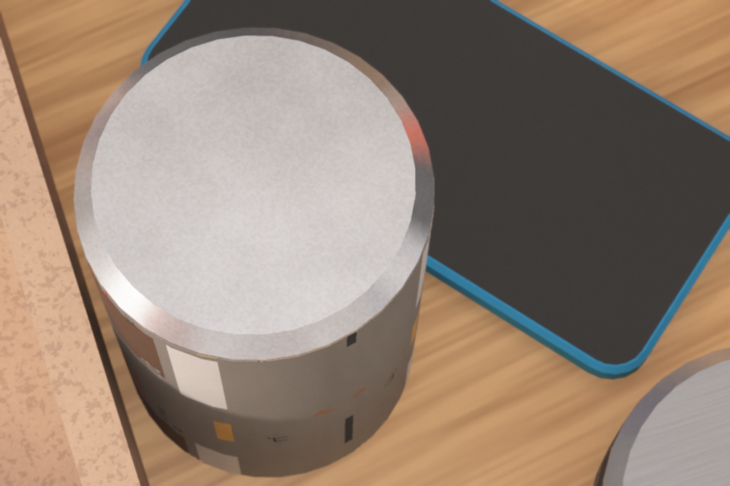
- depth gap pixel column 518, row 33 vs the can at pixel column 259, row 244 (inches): 5.2
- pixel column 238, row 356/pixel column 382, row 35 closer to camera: pixel column 238, row 356
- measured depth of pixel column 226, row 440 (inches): 16.3
